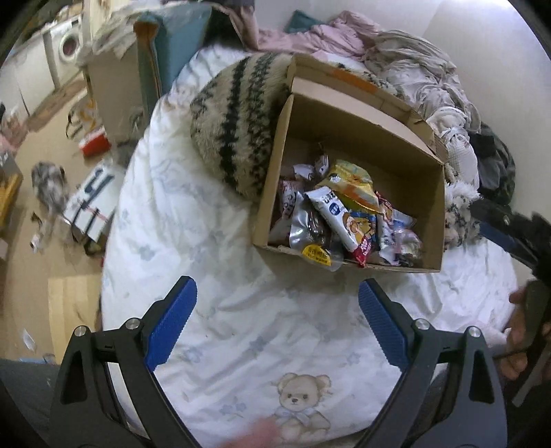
Q: What's the depth of the open cardboard box at (437, 221) in this frame, in mm? Return JSON.
A: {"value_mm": 274}
Q: Calculate the distance from the open cardboard box at (437, 221) to the white bear-print duvet at (214, 241). (Unit: mm) Return JSON.
A: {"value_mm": 347}
Q: Looking at this photo, what's the depth of the surface at (328, 280), in mm? Return JSON.
A: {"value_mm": 288}
Q: Estimate the distance between the camera and the striped fuzzy blanket at (238, 117). (Unit: mm) Return JSON.
A: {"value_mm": 282}
Q: camera to the surface at (312, 293) longer than camera to the surface at (418, 125)? Return JSON.
A: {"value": false}
Q: Find the real distance, not the image one, between the surface at (418, 125) and the striped fuzzy blanket at (238, 117). (Unit: mm) Return JSON.
A: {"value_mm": 363}
